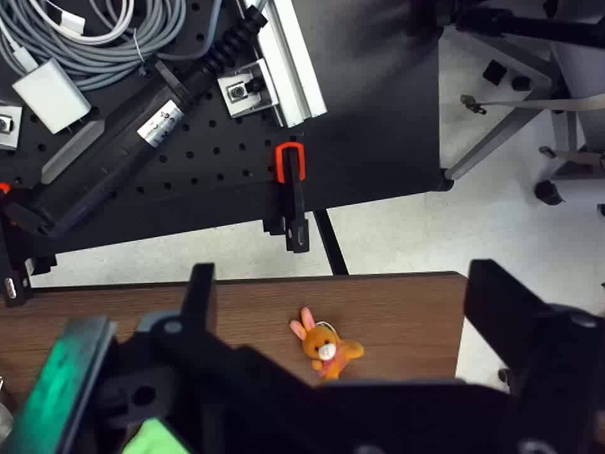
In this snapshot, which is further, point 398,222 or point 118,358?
point 398,222

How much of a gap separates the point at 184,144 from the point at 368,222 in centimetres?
95.0

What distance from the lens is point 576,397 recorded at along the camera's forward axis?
90 millimetres

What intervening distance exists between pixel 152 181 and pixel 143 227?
50 mm

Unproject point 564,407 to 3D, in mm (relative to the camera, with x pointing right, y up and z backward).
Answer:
(46, -32, -86)

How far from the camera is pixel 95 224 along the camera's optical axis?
1.426ft

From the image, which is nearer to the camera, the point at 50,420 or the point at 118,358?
the point at 50,420

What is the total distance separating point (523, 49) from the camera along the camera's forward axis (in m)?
1.09

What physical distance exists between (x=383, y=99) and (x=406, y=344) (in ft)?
0.95

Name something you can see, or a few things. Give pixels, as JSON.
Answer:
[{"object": "cloth", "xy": [155, 439]}]

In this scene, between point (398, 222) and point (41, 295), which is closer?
point (41, 295)

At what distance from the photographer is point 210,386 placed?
9.9 cm

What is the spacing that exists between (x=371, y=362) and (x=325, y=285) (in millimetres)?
119

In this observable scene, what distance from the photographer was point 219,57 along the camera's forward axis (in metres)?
0.41

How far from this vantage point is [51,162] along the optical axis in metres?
0.39

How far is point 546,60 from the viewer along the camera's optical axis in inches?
43.39

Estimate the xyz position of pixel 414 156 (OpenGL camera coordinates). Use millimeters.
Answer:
(120, 77, -513)

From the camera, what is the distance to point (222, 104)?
437 mm
